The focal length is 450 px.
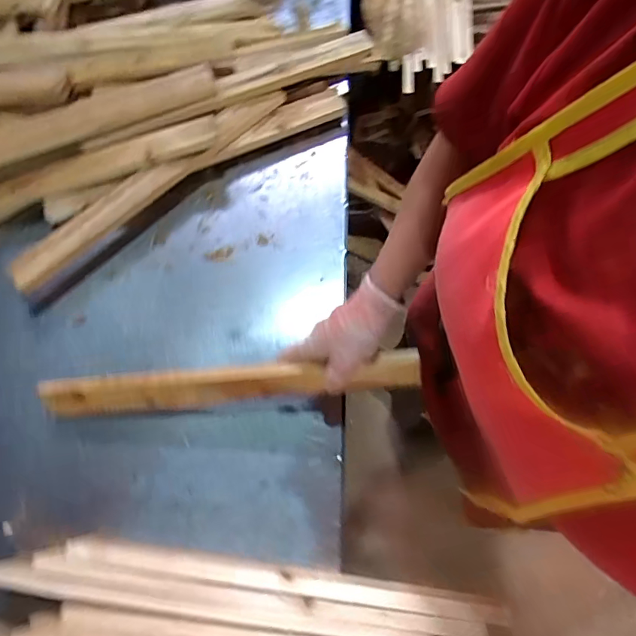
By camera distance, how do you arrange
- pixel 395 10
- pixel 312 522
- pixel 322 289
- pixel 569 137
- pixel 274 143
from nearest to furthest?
pixel 569 137 → pixel 312 522 → pixel 322 289 → pixel 274 143 → pixel 395 10

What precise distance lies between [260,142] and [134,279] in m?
0.312

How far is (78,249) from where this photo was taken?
0.656 m

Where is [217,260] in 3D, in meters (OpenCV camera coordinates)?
(-0.158, -0.091, 0.704)

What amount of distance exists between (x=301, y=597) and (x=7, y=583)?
0.335m

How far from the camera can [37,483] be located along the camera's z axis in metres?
0.593

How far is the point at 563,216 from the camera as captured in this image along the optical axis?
0.776 ft

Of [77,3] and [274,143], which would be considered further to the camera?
[77,3]

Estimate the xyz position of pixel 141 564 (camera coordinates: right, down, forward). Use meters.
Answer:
(-0.202, 0.281, 0.511)

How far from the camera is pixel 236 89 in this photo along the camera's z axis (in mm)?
758

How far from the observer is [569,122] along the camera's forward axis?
0.734 feet

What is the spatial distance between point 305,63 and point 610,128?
67.7 cm

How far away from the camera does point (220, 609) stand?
49.6 cm

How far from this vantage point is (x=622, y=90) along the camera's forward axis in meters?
0.199

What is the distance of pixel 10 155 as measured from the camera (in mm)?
702

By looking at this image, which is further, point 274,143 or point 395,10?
point 395,10

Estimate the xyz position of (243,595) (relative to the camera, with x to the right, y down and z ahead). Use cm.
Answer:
(-8.4, 31.1, 50.0)

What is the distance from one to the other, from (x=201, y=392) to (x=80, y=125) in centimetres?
48.3

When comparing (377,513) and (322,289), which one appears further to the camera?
(377,513)

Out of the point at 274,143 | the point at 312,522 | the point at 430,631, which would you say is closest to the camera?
the point at 430,631

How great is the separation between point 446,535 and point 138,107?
1251 millimetres

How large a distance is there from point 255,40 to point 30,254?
56.8cm

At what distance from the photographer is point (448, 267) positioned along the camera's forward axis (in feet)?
1.001
